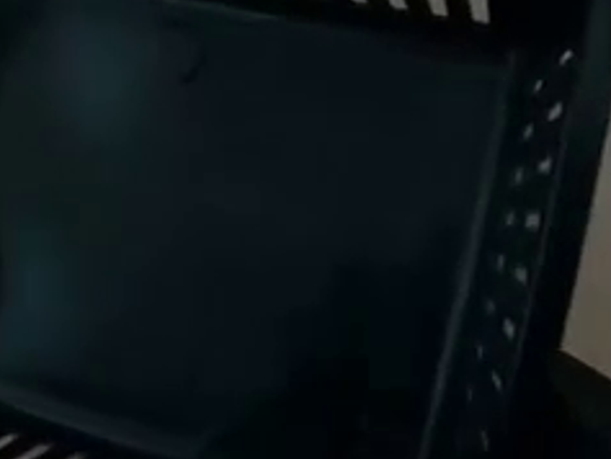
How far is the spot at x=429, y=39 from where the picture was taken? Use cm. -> Estimated at 15.1 cm.
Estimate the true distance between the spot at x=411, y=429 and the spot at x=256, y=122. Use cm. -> Somewhere around 6.5 cm.
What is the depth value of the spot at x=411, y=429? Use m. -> Somewhere near 0.152 m.
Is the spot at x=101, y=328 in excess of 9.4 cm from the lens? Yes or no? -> Yes
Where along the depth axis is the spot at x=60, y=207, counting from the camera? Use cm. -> 17.6 cm, roughly.
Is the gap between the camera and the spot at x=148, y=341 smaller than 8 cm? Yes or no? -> No
